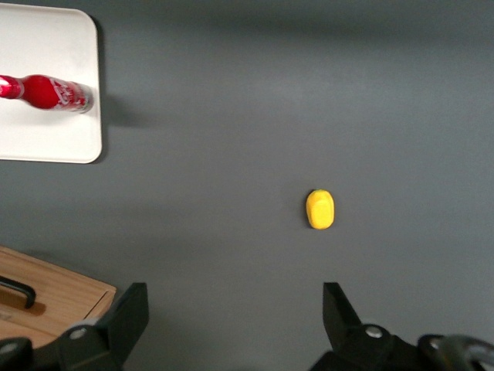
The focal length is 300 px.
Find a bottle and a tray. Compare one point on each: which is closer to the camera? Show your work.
Bottle: pixel (43, 92), depth ≈ 41.6 cm
Tray: pixel (52, 42), depth ≈ 52.2 cm
Compare the depths: 41.6 < 52.2
Closer: bottle
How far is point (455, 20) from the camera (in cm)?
54.8
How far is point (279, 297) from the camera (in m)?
0.646
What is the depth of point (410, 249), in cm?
63.8
